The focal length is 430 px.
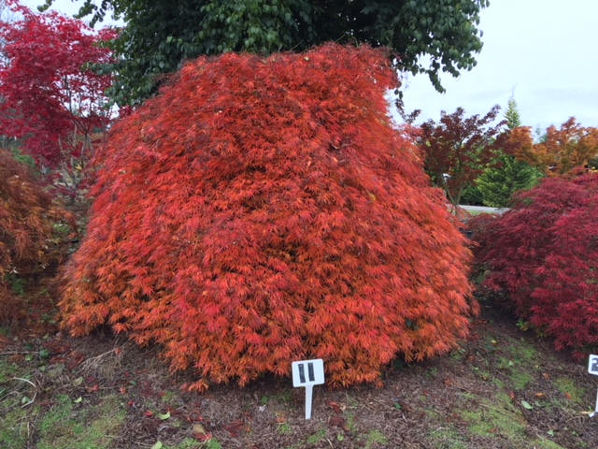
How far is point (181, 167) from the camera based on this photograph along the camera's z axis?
11.8ft

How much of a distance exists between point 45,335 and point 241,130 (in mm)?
2731

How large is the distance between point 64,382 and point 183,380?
0.98m

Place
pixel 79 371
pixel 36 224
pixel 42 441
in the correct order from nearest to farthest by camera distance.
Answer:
pixel 42 441
pixel 79 371
pixel 36 224

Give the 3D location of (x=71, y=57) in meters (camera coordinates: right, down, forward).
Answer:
(-3.70, -2.71, 6.97)

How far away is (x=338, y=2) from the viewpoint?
6.98m

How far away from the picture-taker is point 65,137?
8578 mm

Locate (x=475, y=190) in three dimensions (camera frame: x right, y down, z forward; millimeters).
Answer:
(8488, -1644, 20641)

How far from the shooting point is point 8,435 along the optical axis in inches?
116

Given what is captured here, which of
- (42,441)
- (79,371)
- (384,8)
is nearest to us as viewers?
(42,441)

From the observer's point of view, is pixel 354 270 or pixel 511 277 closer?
pixel 354 270

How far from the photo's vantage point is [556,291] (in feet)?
14.0

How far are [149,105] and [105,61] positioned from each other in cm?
387

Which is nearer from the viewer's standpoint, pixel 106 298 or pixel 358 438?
pixel 358 438

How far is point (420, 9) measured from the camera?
20.3 feet

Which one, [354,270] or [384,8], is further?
[384,8]

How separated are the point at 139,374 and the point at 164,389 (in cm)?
33

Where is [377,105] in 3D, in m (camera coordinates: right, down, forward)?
(0.73, -1.10, 3.94)

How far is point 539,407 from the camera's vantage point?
146 inches

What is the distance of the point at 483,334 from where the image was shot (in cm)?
499

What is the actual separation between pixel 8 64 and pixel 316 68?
276 inches

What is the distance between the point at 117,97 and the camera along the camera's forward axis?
22.9ft

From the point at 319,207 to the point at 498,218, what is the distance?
3364 mm
